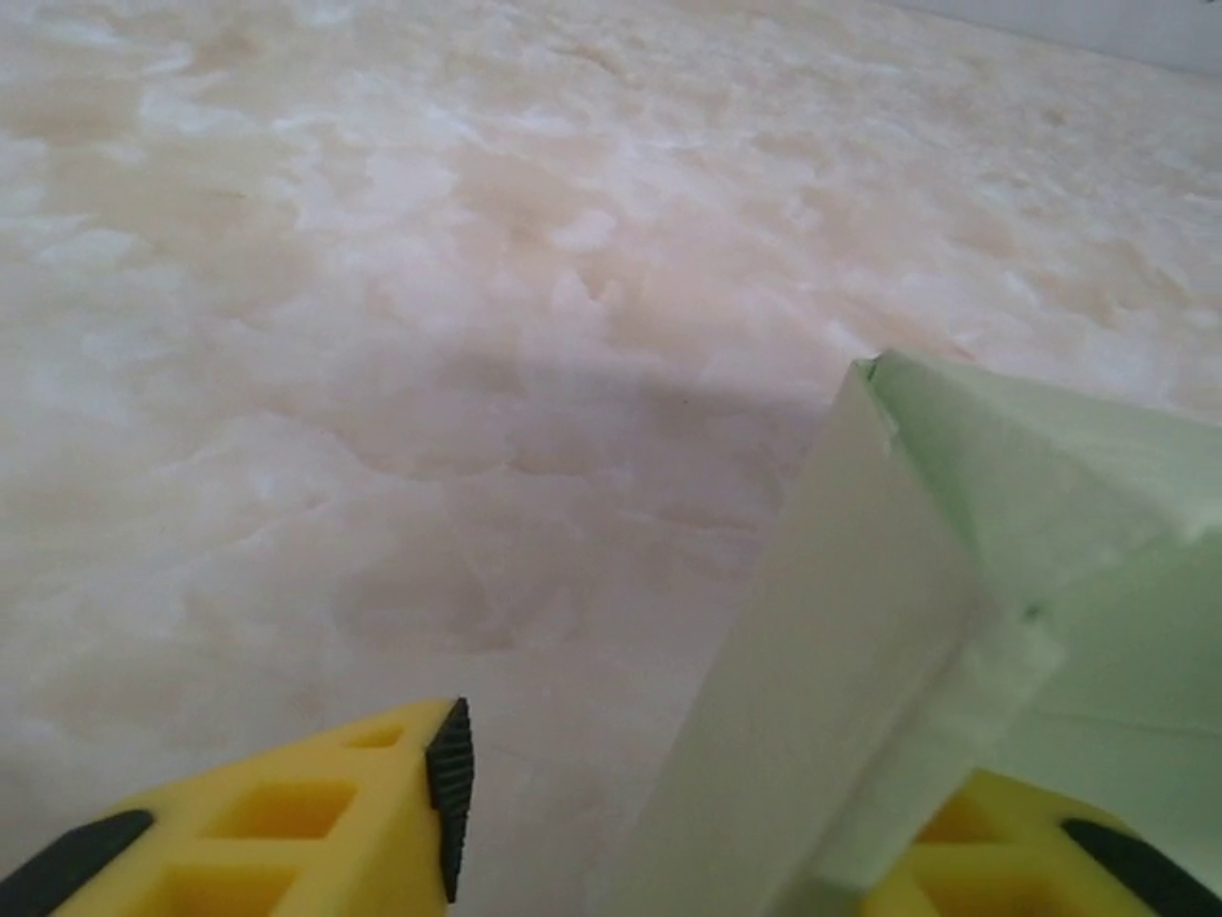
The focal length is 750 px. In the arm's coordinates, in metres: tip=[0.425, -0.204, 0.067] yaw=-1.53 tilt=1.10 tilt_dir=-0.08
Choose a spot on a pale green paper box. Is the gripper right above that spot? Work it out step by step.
Pale green paper box: pixel (990, 572)
Where the gripper would land: (532, 823)
Offset right in the image ≈ 0.013 m
Offset up in the image ≈ -0.004 m
Image right, in the arm's axes = (cos(yaw), sin(yaw)) = (cos(-1.53), sin(-1.53)) = (0.041, -0.999)
Image up, in the arm's axes = (-sin(yaw), cos(yaw)) = (0.999, 0.041)
Move = offset right × image right + offset up × image up = 0.013 × (0.041, -0.999) + (-0.004) × (0.999, 0.041) = (-0.003, -0.013) m
Target = tip + move = (0.425, -0.204) + (-0.003, -0.013) = (0.422, -0.217) m
Length of the move = √((-0.003)² + (-0.013)²) = 0.013 m
Lined up (within 0.02 m)? 0.013 < 0.02, so yes
